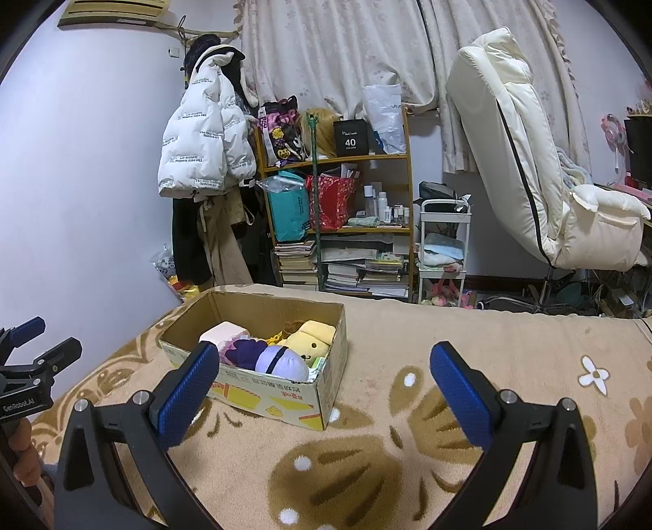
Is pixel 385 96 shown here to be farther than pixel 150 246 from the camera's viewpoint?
No

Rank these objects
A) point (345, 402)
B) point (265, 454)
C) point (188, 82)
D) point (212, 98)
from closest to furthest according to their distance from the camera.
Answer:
1. point (265, 454)
2. point (345, 402)
3. point (212, 98)
4. point (188, 82)

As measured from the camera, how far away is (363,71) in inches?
36.27

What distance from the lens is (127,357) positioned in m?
0.420

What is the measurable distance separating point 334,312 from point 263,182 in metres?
0.923

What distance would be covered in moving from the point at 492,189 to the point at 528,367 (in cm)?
73.6

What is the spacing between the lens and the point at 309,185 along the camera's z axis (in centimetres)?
109.2

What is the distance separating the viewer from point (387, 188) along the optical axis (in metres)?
1.194

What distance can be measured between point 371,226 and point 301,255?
1.188 ft

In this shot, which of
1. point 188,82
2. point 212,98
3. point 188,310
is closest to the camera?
point 188,310

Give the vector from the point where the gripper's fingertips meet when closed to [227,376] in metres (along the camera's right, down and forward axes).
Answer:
(-0.116, 0.088, 0.135)

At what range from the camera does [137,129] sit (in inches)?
36.45

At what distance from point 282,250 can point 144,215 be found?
0.808m

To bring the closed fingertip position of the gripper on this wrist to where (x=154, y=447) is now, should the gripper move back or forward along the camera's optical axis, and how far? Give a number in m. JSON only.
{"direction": "back", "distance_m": 0.087}

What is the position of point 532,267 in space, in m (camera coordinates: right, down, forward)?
(1.215, -0.021, 1.102)

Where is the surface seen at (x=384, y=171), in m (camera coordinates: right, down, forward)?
(0.310, -0.520, 1.221)

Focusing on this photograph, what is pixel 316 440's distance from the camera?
267 millimetres

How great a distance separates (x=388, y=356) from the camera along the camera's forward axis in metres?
0.392

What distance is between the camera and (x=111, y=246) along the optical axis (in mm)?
924

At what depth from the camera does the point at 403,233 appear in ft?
3.616

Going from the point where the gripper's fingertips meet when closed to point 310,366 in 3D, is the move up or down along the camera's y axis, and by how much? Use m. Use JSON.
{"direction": "down", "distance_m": 0.094}

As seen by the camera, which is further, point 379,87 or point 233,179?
point 233,179

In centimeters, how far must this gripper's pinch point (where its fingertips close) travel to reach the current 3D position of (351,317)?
39.3

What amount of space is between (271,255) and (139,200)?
2.671 feet

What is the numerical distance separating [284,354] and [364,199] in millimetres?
1060

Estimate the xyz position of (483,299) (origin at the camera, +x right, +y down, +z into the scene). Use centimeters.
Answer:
(86.8, 15.3, 117.0)

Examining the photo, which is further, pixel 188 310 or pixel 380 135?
pixel 380 135
